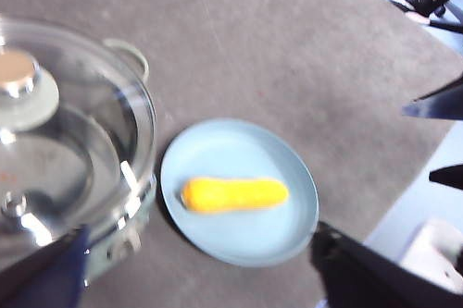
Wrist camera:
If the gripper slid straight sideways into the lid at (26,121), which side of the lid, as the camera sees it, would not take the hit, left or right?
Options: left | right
left
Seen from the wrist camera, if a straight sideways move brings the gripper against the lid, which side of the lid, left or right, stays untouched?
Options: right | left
left
